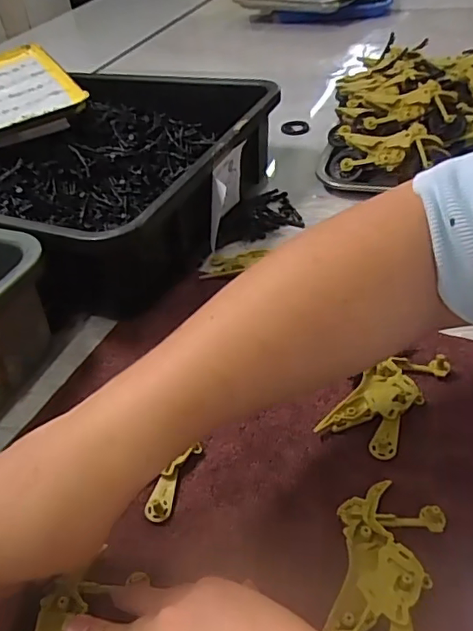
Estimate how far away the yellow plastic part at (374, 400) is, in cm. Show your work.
Edge pixels: (444, 354), (375, 458)
True size: about 8.6 cm
Size in pixels = sqrt((444 - 375)^2 + (458 - 354)^2) = 125 px
Focal length: about 520 px
Distance from the camera = focal length * true size / size in pixels = 520 * 8.6 / 125 = 35.8 cm
